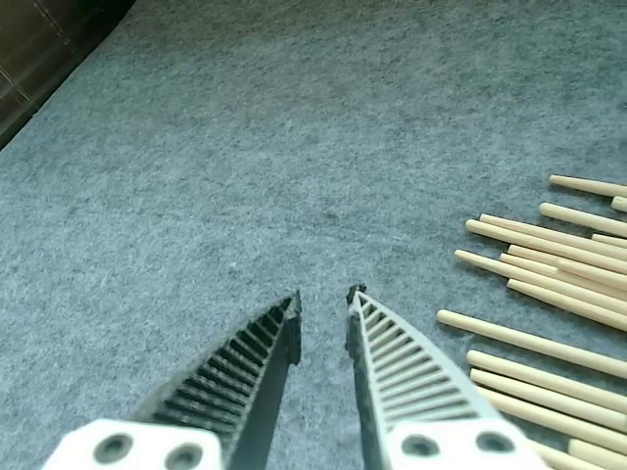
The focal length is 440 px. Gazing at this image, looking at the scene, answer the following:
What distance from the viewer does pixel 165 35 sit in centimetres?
44.6

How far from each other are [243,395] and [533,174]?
184 mm

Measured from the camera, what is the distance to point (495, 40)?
0.28 m

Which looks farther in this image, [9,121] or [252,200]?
[9,121]

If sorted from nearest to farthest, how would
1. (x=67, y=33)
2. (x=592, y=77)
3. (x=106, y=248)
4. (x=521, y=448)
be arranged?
(x=521, y=448)
(x=592, y=77)
(x=106, y=248)
(x=67, y=33)

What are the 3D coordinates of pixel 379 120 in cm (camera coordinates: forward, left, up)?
(27.2, -4.1, 7.0)

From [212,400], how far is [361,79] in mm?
261

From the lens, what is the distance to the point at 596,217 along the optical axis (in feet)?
0.61

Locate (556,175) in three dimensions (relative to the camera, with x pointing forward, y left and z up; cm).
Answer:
(20.7, -11.4, 2.7)

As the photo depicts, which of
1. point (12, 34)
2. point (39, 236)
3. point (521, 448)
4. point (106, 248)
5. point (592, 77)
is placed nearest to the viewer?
point (521, 448)

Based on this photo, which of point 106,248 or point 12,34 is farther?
point 12,34

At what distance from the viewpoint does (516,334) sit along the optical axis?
172 millimetres

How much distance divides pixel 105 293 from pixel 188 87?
0.632 ft

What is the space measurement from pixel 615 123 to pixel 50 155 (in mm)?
410

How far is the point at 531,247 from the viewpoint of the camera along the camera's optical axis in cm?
19.1

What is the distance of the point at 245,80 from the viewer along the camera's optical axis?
35.0 cm

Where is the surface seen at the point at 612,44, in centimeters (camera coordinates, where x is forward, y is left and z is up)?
(24.7, -16.8, 10.7)

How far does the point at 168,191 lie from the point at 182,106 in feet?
0.31

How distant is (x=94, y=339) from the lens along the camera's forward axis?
0.810 feet

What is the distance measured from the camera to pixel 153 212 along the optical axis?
293mm

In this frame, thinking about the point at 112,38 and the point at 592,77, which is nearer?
the point at 592,77

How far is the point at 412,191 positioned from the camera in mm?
233

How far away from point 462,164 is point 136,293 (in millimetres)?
196
